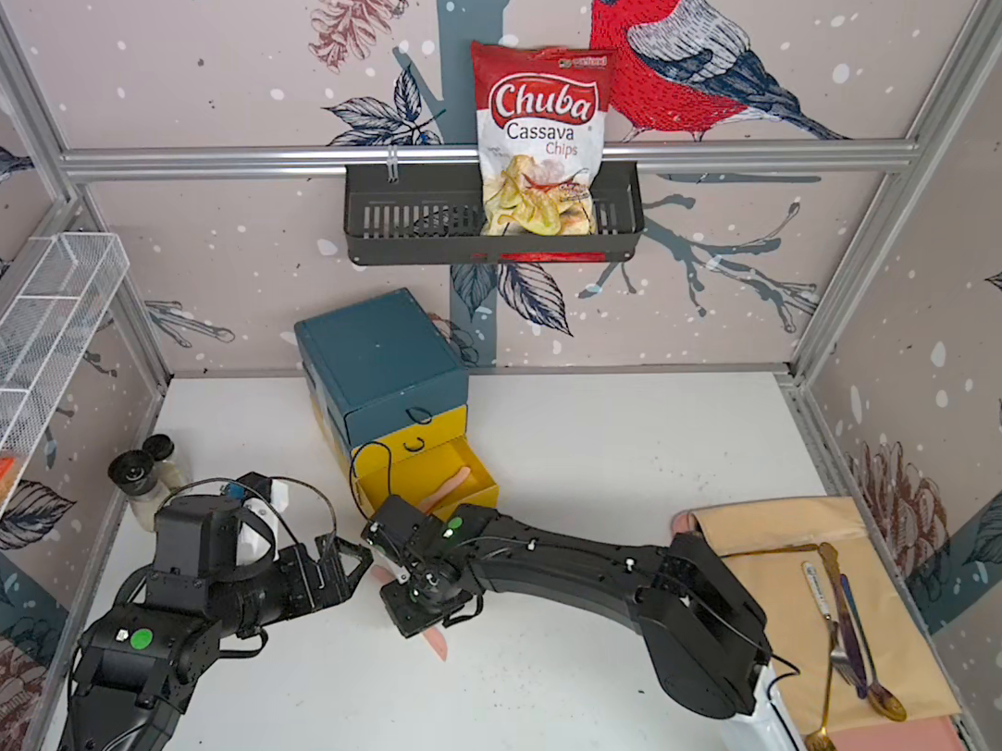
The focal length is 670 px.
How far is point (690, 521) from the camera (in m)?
1.017
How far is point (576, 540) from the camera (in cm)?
61.3
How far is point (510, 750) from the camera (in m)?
0.823
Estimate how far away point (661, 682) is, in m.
0.560
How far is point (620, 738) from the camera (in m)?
0.831
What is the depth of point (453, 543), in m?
0.664
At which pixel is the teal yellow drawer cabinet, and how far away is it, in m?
(387, 385), 0.907 m
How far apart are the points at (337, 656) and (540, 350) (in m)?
0.665
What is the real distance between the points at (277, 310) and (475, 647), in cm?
67.1
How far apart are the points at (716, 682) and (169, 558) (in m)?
0.438
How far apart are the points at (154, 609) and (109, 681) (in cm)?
7.4
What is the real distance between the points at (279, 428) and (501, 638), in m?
0.521
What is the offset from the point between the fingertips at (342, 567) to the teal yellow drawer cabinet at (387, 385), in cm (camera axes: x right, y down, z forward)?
3.2, -21.0, 17.5
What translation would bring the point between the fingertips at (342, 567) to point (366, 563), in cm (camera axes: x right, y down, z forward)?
3.1, -1.2, -4.2
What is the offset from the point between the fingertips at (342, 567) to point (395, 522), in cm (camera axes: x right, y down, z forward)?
5.8, -5.1, -1.0
